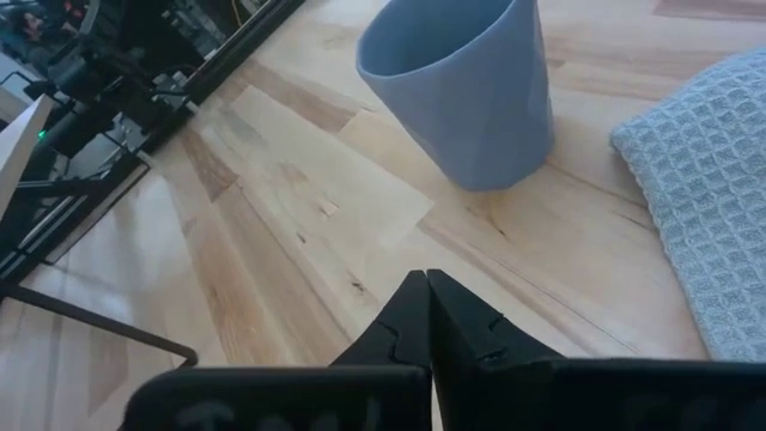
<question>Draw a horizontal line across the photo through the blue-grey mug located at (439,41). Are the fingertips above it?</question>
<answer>No.</answer>
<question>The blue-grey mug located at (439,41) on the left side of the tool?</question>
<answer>No.</answer>
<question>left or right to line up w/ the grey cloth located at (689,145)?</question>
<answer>right</answer>
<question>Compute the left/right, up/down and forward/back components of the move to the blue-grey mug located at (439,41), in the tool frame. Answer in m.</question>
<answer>right by 0.023; up by 0.073; forward by 0.156</answer>
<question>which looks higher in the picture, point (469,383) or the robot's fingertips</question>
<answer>The robot's fingertips.</answer>
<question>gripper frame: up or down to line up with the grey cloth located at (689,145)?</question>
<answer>up</answer>
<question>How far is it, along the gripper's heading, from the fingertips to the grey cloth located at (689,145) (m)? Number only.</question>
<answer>0.067</answer>
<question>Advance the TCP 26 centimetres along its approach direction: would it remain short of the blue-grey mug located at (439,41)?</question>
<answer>No.</answer>
